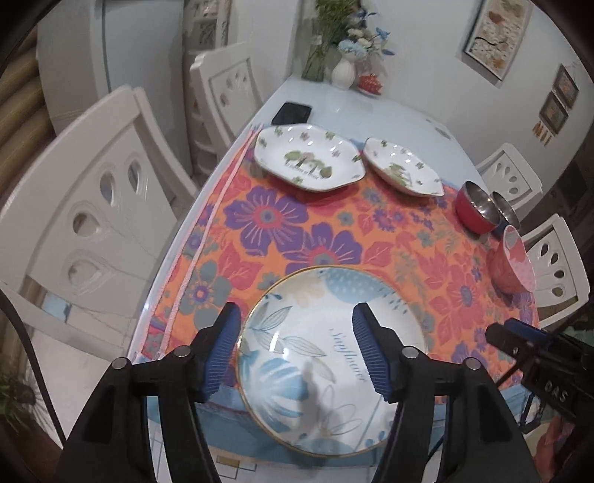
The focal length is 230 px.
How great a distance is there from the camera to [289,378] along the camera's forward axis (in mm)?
195

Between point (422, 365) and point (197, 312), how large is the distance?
214mm

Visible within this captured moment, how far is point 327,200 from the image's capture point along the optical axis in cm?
34.3

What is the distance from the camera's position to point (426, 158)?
1.769ft

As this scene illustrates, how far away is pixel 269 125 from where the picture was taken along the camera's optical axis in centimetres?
45.2

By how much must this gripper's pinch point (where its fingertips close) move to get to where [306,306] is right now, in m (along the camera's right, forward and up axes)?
(0.013, 0.103, -0.027)

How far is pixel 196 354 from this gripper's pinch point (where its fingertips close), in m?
0.068

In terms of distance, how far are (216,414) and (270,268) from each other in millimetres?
173

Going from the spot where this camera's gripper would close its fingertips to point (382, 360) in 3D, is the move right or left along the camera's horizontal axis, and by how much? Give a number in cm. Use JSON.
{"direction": "right", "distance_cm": 3.3}

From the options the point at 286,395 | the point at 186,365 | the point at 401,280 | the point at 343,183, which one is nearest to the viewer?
the point at 186,365

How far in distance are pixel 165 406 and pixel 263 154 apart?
363 mm

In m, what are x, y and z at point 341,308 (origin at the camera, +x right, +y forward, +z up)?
(0.052, 0.243, -0.067)

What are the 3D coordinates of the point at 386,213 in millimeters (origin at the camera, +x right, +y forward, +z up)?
(152, 353, 57)

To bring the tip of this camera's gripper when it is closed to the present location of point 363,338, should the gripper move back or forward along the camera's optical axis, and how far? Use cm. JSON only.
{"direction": "back", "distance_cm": 3.2}

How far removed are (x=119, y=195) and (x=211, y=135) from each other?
0.291m

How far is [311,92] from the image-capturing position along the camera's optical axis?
0.657 metres

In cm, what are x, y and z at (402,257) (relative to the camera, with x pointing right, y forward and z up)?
(15.9, 30.9, -1.4)

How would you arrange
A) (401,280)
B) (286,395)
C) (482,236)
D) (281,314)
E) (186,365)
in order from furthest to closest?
(482,236), (401,280), (281,314), (286,395), (186,365)

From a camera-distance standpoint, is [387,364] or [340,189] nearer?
[387,364]

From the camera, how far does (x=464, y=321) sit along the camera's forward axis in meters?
0.265

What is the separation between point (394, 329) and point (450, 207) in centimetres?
33.7

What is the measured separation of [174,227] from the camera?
39.0 cm

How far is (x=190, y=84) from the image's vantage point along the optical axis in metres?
0.826

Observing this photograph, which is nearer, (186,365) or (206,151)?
(186,365)

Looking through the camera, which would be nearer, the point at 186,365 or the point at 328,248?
the point at 186,365

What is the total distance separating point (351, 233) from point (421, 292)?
0.440 ft

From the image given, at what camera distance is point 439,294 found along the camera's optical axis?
28.5 cm
